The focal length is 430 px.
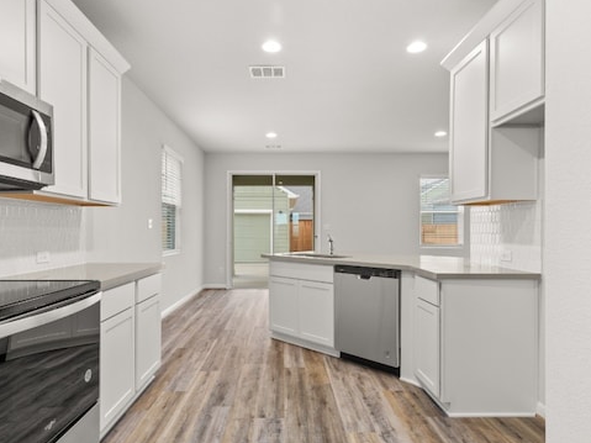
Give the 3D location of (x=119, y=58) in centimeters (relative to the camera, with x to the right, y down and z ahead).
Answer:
(-125, -115, 303)

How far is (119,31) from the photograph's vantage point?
3.27m

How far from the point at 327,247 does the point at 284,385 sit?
5006 mm

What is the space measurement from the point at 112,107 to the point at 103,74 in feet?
0.80

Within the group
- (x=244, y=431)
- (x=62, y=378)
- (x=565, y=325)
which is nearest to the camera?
(x=565, y=325)

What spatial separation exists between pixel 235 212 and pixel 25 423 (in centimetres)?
683

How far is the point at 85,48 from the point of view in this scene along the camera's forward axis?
8.62ft

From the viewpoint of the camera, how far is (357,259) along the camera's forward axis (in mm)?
3808

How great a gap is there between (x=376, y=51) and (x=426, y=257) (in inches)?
73.8

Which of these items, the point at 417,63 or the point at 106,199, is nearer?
the point at 106,199

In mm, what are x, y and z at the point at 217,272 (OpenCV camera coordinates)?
(-1483, 967, 8026)

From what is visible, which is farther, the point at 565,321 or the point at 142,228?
the point at 142,228

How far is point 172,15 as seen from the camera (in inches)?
119

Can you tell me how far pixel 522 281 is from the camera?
2.61m

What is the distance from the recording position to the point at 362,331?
353cm

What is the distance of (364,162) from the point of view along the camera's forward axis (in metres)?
8.32

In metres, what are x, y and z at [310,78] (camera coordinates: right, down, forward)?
(0.14, -1.43, 4.32)

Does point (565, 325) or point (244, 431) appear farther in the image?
point (244, 431)

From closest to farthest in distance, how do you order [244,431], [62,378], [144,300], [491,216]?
[62,378] < [244,431] < [144,300] < [491,216]

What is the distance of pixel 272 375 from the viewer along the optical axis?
3.26 metres

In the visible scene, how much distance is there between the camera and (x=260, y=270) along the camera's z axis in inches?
346

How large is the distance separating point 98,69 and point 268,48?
4.60 ft

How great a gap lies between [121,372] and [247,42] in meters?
2.61
